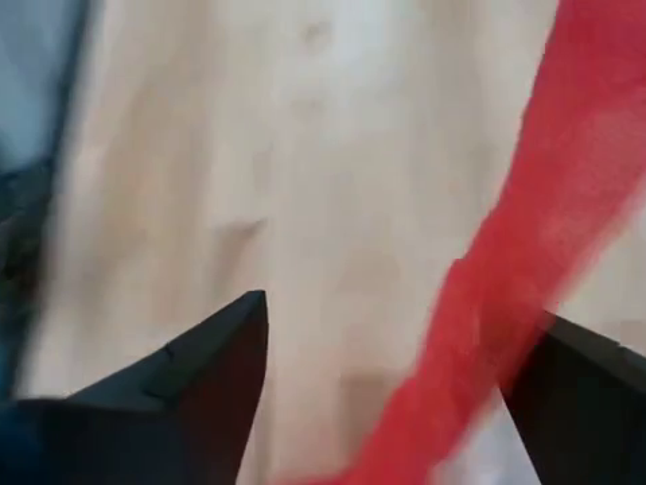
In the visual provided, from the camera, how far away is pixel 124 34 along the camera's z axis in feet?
1.137

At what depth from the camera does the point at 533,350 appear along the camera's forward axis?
0.084 metres

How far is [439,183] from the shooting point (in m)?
0.318

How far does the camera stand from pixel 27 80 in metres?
0.327

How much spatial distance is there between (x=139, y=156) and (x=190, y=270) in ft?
0.304

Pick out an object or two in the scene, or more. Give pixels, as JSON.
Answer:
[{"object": "band", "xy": [543, 231]}]

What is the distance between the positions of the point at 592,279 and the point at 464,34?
22.6 cm

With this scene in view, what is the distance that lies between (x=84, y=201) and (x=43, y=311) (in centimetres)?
7.5

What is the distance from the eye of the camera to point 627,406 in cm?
6.0

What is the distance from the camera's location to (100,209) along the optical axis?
296 mm

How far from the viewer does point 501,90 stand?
0.350 metres

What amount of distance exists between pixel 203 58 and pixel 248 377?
12.50 inches

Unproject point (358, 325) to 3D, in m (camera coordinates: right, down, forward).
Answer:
(0.023, 0.053, 0.279)

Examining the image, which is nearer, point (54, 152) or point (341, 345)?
point (341, 345)

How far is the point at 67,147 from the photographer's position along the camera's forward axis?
1.016 ft

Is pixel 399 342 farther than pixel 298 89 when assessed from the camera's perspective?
No

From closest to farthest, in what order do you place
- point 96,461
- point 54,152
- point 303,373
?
point 96,461
point 303,373
point 54,152

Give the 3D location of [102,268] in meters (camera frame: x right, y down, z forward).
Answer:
(-0.139, 0.017, 0.282)
